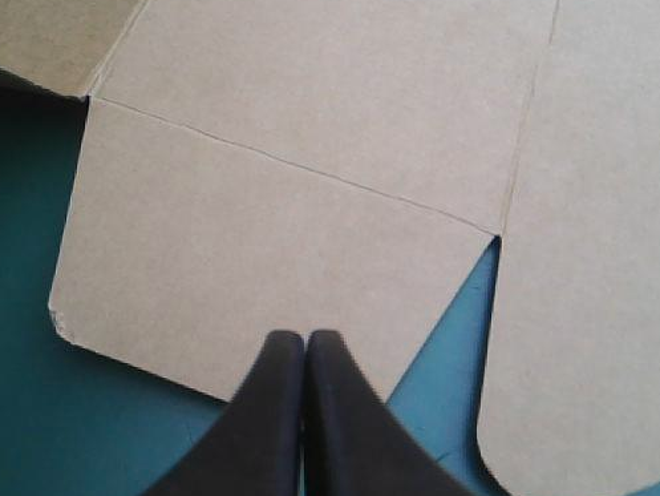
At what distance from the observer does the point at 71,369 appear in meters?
0.227

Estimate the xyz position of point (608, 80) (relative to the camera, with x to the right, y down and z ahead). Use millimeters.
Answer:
(121, -73, 289)

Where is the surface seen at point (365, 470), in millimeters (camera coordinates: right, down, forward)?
(4, 25, 78)

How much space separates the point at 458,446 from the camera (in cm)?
23.0

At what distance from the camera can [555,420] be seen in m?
0.231

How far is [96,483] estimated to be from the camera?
0.704 feet

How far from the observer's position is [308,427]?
0.101 m

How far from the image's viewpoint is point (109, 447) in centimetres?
22.1

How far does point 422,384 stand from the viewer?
0.238 metres

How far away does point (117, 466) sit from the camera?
220 millimetres

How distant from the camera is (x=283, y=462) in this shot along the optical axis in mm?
79
